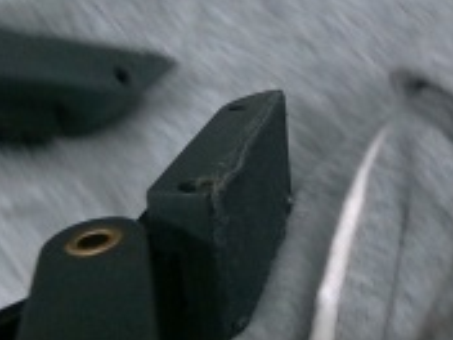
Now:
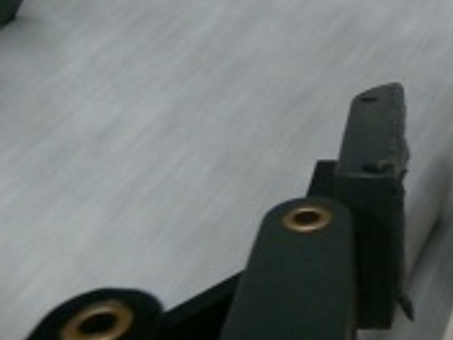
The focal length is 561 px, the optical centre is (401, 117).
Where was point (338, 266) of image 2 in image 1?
on the gripper
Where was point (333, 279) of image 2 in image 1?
on the gripper
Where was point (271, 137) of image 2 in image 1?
out of view
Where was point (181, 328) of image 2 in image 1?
on the gripper
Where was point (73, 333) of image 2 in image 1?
on the gripper
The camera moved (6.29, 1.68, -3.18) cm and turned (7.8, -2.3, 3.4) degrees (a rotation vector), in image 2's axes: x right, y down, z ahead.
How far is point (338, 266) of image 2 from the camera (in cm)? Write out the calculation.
Same point in image 1: it moves with the camera, so can't triangulate
Depth ≈ 6.5 cm
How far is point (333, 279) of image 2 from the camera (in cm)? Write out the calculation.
Same point in image 1: it moves with the camera, so can't triangulate
Depth ≈ 6.3 cm
